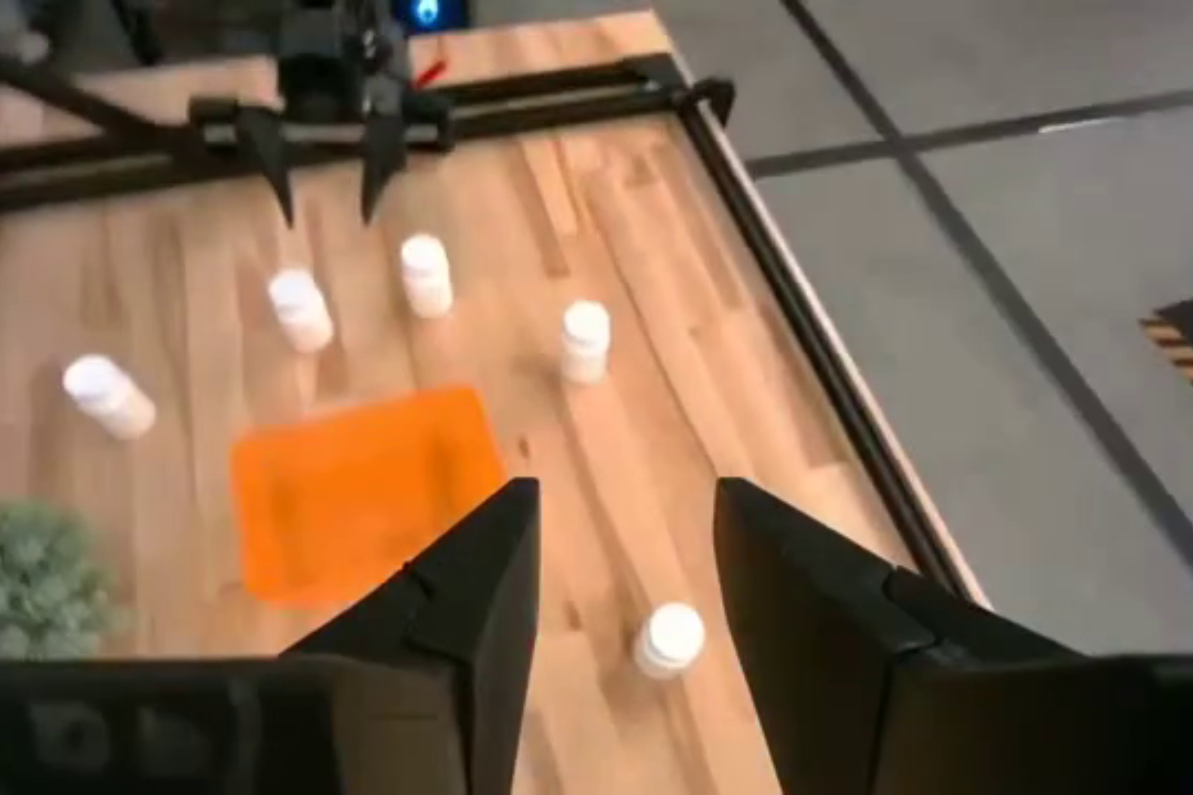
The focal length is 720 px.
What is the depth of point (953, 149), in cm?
203.2
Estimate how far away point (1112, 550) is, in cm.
145.8
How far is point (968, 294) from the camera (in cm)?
177.4
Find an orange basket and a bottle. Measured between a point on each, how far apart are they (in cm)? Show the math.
Orange basket: pixel (361, 482), depth ≈ 58.1 cm
Bottle: pixel (100, 387), depth ≈ 53.8 cm
Gap in the image plane ≈ 20.0 cm
Depth gap = 58.1 - 53.8 = 4.3 cm
Total distance = sqrt(gap in the image plane^2 + depth gap^2) = sqrt(20.0^2 + 4.3^2) = 20.5 cm
